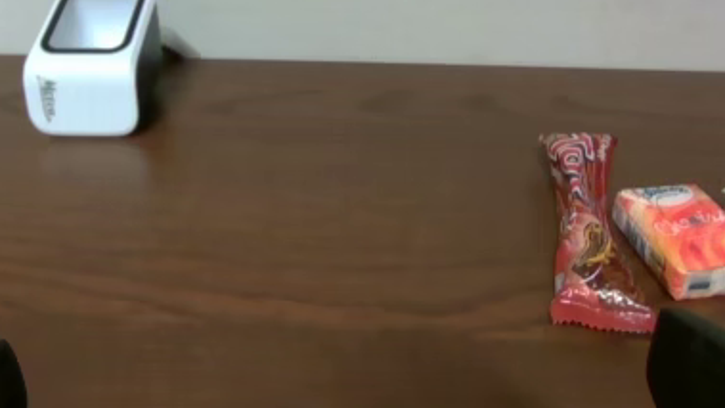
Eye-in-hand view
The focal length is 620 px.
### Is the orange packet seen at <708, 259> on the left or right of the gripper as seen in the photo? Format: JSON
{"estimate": "right"}

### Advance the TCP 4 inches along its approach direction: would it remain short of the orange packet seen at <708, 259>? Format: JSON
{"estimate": true}

